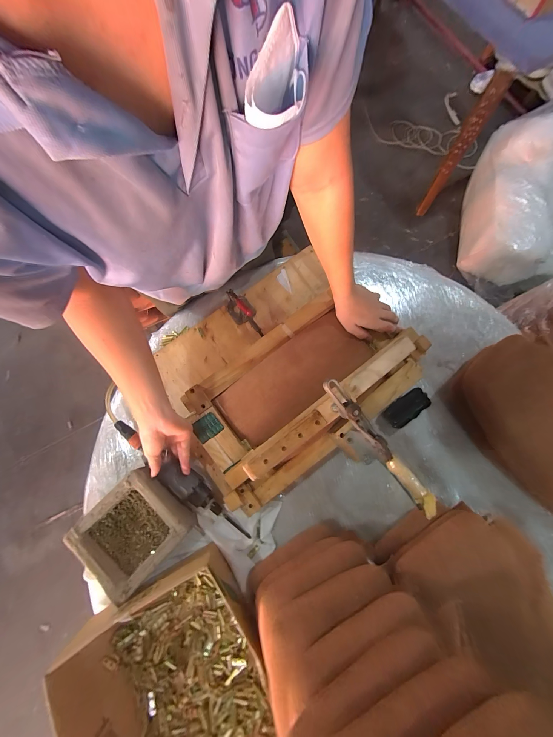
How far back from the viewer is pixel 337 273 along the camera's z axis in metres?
0.461

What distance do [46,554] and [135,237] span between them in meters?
1.881

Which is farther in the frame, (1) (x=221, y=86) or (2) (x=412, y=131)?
(2) (x=412, y=131)

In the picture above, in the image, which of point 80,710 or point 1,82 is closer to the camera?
point 1,82

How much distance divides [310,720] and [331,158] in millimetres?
578

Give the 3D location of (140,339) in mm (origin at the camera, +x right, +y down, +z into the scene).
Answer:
(-224, -48, 427)

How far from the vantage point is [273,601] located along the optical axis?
0.382 m

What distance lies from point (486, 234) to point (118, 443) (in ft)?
6.251

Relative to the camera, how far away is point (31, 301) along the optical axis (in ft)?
0.848

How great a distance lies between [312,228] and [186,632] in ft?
2.563

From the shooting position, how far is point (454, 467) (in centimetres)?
58.1

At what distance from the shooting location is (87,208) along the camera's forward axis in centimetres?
19.8

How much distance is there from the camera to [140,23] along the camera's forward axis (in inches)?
5.53

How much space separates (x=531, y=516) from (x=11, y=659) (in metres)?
2.114

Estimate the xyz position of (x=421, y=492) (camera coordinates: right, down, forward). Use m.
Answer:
(0.223, 0.190, 0.396)

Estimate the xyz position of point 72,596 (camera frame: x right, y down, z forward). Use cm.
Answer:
(-104.0, 116.3, 131.5)

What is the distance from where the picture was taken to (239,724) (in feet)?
1.477

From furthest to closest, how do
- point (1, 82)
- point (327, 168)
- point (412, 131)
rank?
point (412, 131)
point (327, 168)
point (1, 82)

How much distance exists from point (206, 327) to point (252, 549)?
1.654 feet

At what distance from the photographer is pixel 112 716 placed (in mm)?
457

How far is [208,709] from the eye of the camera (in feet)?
1.512

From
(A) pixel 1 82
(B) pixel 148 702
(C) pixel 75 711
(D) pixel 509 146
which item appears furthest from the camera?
(D) pixel 509 146

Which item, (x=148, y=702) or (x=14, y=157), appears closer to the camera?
(x=14, y=157)
